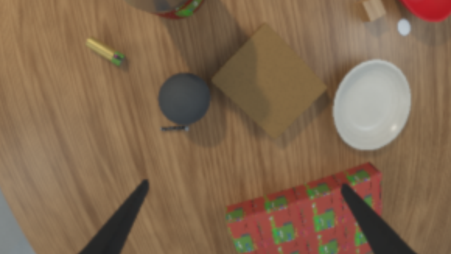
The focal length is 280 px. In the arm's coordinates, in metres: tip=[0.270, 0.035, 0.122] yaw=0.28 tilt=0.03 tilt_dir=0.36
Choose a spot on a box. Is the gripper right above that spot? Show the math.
Box: pixel (268, 81)
Spot straight below the gripper: (232, 98)
Error right in the picture ≈ 0.038 m
Error up in the picture ≈ 0.026 m
Picture right, in the arm's axes = (cos(yaw), sin(yaw)) = (cos(0.28), sin(0.28)) = (0.961, 0.276)
Picture up, in the arm's axes = (-sin(yaw), cos(yaw)) = (-0.276, 0.961)
Move = error right · picture right + error up · picture up = 0.038 · (0.961, 0.276) + 0.026 · (-0.276, 0.961) = (0.029, 0.035) m
New position = tip + move = (0.270, 0.035) + (0.029, 0.035) = (0.299, 0.070) m
Length of the move = √(0.029² + 0.035²) = 0.045 m
Lined up (within 0.02 m)? 0.045 ≥ 0.02, so no
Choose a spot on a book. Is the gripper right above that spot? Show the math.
Book: pixel (302, 226)
Spot straight below the gripper: (232, 98)
Error right in the picture ≈ 0.098 m
Error up in the picture ≈ -0.160 m
Picture right, in the arm's axes = (cos(yaw), sin(yaw)) = (cos(0.28), sin(0.28)) = (0.961, 0.276)
Picture up, in the arm's axes = (-sin(yaw), cos(yaw)) = (-0.276, 0.961)
Move = error right · picture right + error up · picture up = 0.098 · (0.961, 0.276) + (-0.160) · (-0.276, 0.961) = (0.138, -0.127) m
New position = tip + move = (0.270, 0.035) + (0.138, -0.127) = (0.408, -0.092) m
Length of the move = √(0.138² + (-0.127)²) = 0.188 m
Lined up (within 0.02 m)? 0.188 ≥ 0.02, so no
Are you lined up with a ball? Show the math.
Ball: pixel (184, 98)
Spot straight below the gripper: (232, 98)
Error right in the picture ≈ -0.050 m
Error up in the picture ≈ 0.012 m
Picture right, in the arm's axes = (cos(yaw), sin(yaw)) = (cos(0.28), sin(0.28)) = (0.961, 0.276)
Picture up, in the arm's axes = (-sin(yaw), cos(yaw)) = (-0.276, 0.961)
Move = error right · picture right + error up · picture up = -0.050 · (0.961, 0.276) + 0.012 · (-0.276, 0.961) = (-0.051, -0.002) m
New position = tip + move = (0.270, 0.035) + (-0.051, -0.002) = (0.219, 0.033) m
Length of the move = √((-0.051)² + (-0.002)²) = 0.051 m
Lined up (within 0.02 m)? 0.051 ≥ 0.02, so no
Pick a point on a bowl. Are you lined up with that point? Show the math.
Bowl: pixel (372, 105)
Spot straight below the gripper: (232, 98)
Error right in the picture ≈ 0.182 m
Error up in the picture ≈ 0.000 m
Picture right, in the arm's axes = (cos(yaw), sin(yaw)) = (cos(0.28), sin(0.28)) = (0.961, 0.276)
Picture up, in the arm's axes = (-sin(yaw), cos(yaw)) = (-0.276, 0.961)
Move = error right · picture right + error up · picture up = 0.182 · (0.961, 0.276) + 0.000 · (-0.276, 0.961) = (0.175, 0.050) m
New position = tip + move = (0.270, 0.035) + (0.175, 0.050) = (0.445, 0.085) m
Length of the move = √(0.175² + 0.050²) = 0.182 m
Lined up (within 0.02 m)? 0.182 ≥ 0.02, so no
